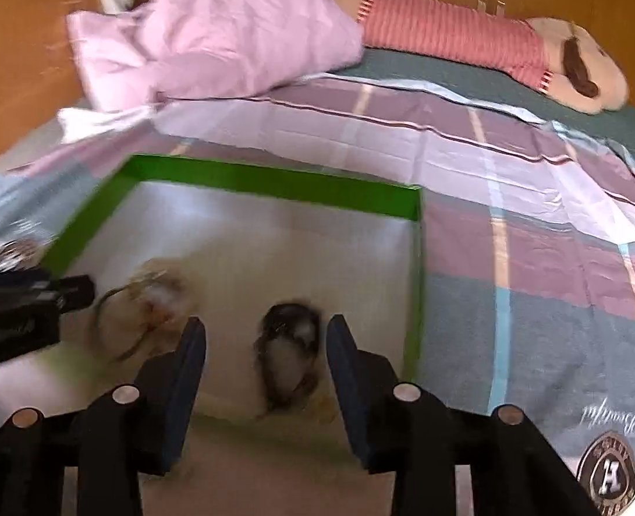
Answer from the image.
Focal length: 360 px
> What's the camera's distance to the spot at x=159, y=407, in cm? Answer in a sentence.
The spot at x=159, y=407 is at a depth of 7.4 cm.
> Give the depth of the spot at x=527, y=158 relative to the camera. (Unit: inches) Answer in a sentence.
The spot at x=527, y=158 is at a depth of 18.3 in.
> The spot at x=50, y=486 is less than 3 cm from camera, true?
Nope
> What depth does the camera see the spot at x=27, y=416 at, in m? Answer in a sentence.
The estimated depth of the spot at x=27, y=416 from the camera is 0.058 m.
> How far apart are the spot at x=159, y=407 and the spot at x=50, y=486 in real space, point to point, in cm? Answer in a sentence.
Measured in 3D, the distance from the spot at x=159, y=407 to the spot at x=50, y=486 is 3.4 cm.
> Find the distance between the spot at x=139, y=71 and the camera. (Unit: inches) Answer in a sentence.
The distance from the camera to the spot at x=139, y=71 is 17.6 in.
